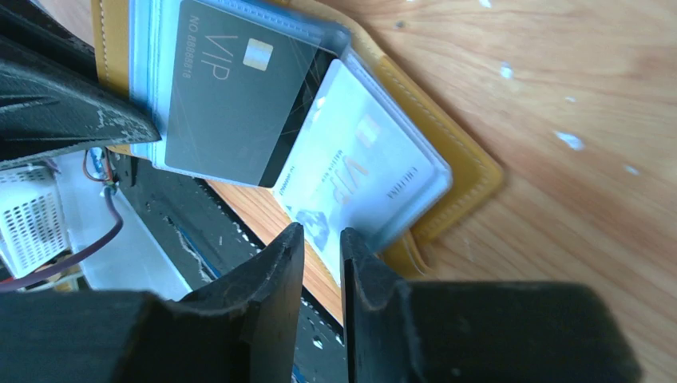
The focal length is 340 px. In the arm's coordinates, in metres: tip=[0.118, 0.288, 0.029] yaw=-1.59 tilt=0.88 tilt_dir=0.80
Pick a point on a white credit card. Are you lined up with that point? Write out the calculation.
White credit card: pixel (358, 171)
Going straight down, the gripper lands at: (333, 225)
Error right in the image ≈ 0.017 m
Error up in the image ≈ 0.030 m
Image right, in the arm's axes = (cos(yaw), sin(yaw)) = (cos(-1.59), sin(-1.59)) = (-0.019, -1.000)
Image up, in the arm's axes = (-sin(yaw), cos(yaw)) = (1.000, -0.019)
Move = error right × image right + error up × image up = 0.017 × (-0.019, -1.000) + 0.030 × (1.000, -0.019) = (0.030, -0.018) m
Target = tip + move = (0.118, 0.288) + (0.030, -0.018) = (0.148, 0.270) m
Length of the move = √(0.030² + (-0.018)²) = 0.035 m
Lined up (within 0.02 m)? 0.035 ≥ 0.02, so no
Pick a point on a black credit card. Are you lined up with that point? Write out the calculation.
Black credit card: pixel (250, 71)
Going straight down, the gripper lands at: (333, 225)
Error right in the image ≈ -0.019 m
Error up in the image ≈ 0.067 m
Image right, in the arm's axes = (cos(yaw), sin(yaw)) = (cos(-1.59), sin(-1.59)) = (-0.019, -1.000)
Image up, in the arm's axes = (-sin(yaw), cos(yaw)) = (1.000, -0.019)
Move = error right × image right + error up × image up = -0.019 × (-0.019, -1.000) + 0.067 × (1.000, -0.019) = (0.067, 0.018) m
Target = tip + move = (0.118, 0.288) + (0.067, 0.018) = (0.185, 0.306) m
Length of the move = √(0.067² + 0.018²) = 0.069 m
Lined up (within 0.02 m)? 0.069 ≥ 0.02, so no
